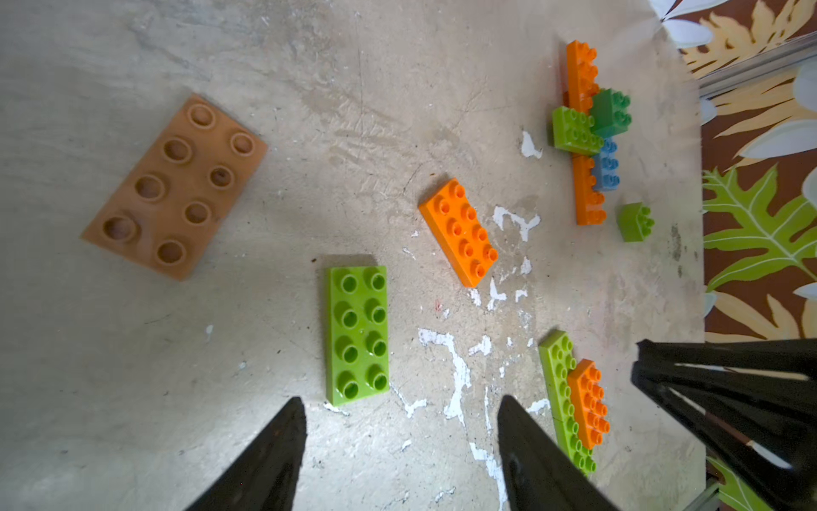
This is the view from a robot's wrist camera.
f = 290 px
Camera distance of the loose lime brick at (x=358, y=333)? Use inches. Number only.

5.8

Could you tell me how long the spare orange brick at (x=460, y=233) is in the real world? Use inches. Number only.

2.5

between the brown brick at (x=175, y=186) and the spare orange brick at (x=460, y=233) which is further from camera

spare orange brick

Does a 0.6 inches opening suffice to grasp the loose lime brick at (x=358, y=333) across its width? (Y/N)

N

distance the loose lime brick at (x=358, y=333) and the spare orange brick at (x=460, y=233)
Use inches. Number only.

3.4

